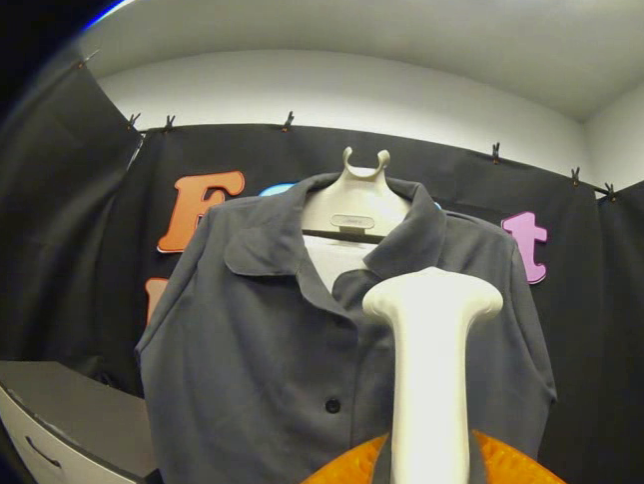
From the lens, the spot at pixel 629,211 is about 954 millimeters away.
The straight-line distance between the spot at pixel 629,211 and the spot at pixel 199,265 is 1567 millimeters.
In camera coordinates, the spot at pixel 444,133 has a depth of 1511 millimeters.
